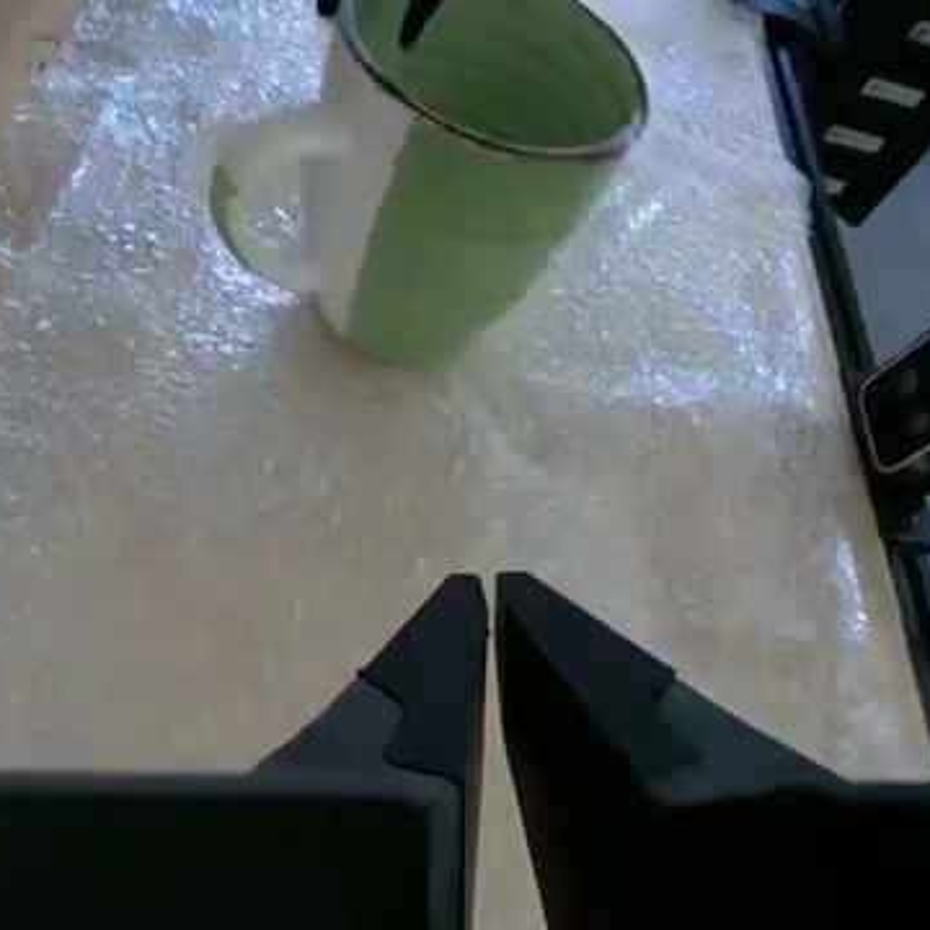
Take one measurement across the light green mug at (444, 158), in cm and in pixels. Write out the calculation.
Actual size ≈ 8.0 cm
Edges: (327, 65), (560, 250)
Size in pixels = √((560 − 327)² + (250 − 65)²) = 298 px
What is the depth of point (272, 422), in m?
0.267
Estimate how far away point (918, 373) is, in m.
0.290
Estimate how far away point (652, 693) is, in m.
0.073
